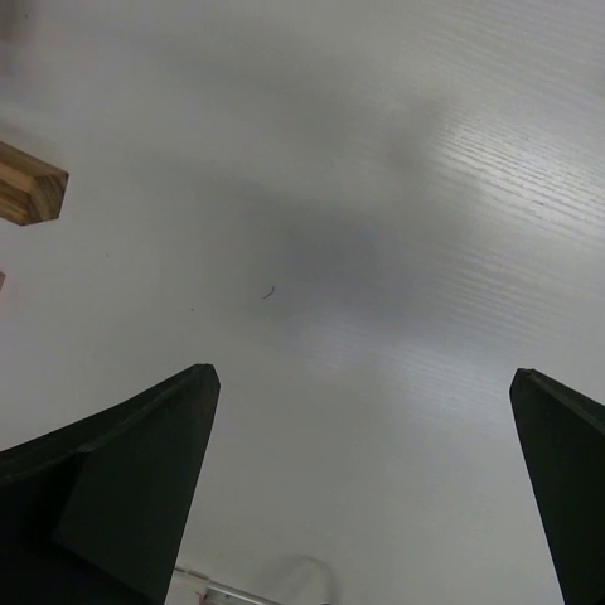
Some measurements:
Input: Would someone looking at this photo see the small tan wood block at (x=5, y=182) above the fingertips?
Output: yes
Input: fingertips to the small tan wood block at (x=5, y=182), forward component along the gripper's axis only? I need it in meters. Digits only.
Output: 0.141
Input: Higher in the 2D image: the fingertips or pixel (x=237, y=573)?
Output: the fingertips
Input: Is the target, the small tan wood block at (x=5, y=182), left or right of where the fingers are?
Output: left
